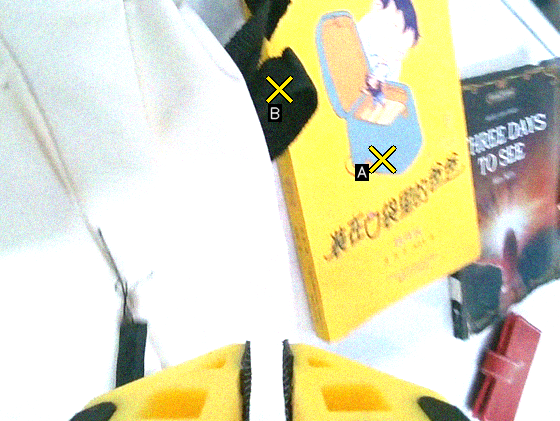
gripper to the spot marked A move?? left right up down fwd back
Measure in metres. 0.070 to the right / 0.012 up / 0.146 forward
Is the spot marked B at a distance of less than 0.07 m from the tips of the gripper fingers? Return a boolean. false
